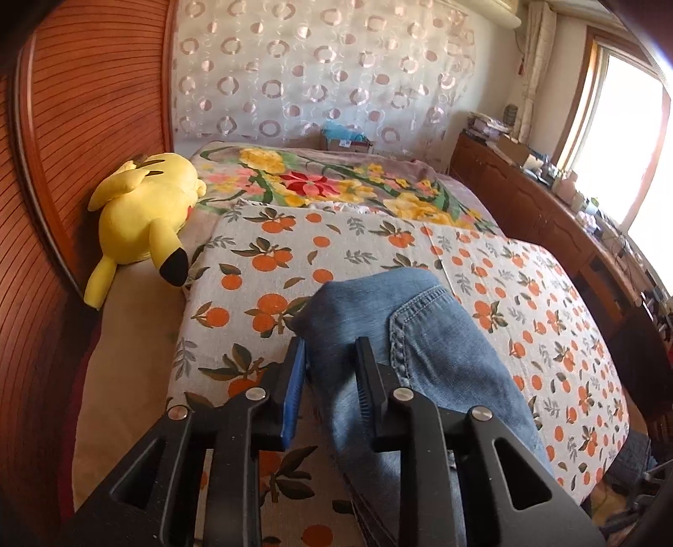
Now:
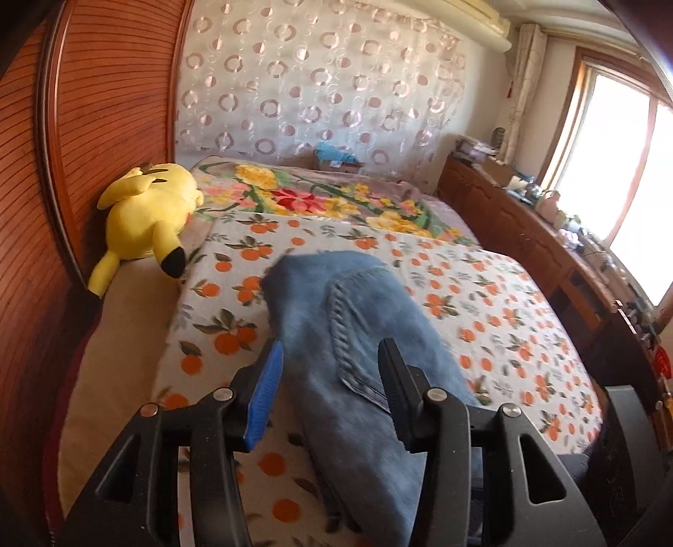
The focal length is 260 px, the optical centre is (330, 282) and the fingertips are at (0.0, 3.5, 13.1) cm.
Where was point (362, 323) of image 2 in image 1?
[430, 372]
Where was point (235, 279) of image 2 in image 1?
[246, 297]
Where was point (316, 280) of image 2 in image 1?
[373, 315]
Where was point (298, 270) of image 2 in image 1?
[348, 301]
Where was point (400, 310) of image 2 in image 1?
[470, 346]
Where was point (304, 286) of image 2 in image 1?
[359, 325]
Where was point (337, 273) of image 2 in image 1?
[395, 303]
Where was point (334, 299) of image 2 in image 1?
[395, 342]
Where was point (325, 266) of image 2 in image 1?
[381, 295]
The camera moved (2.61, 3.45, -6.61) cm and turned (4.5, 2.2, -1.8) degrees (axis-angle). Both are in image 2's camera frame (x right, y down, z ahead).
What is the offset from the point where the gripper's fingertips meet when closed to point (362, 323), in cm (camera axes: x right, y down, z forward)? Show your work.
Same point in image 1: (430, 372)
Lens distortion: too large to triangulate
Depth ≈ 19.4 cm
Right of the camera = (x - centre x) * depth / focal length = (362 - 330) * 19.4 / 260 = 2.4 cm
Down from the camera = (y - centre y) * depth / focal length = (323 - 282) * 19.4 / 260 = 3.1 cm
From the fingertips = (right, down, depth) - fingertips = (2.4, 3.1, 19.4) - (0.0, 3.5, 13.1) = (2.4, -0.4, 6.3) cm
Between the fingers? no
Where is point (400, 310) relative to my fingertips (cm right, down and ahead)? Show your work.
Same point in image 1: (470, 346)
Lens distortion: too large to triangulate
Depth ≈ 21.6 cm
Right of the camera ≈ 6.0 cm
Down from the camera ≈ 2.4 cm
From the fingertips = (right, down, depth) - fingertips = (6.0, 2.4, 21.6) - (0.0, 3.5, 13.1) = (6.0, -1.1, 8.5) cm
Between the fingers? no
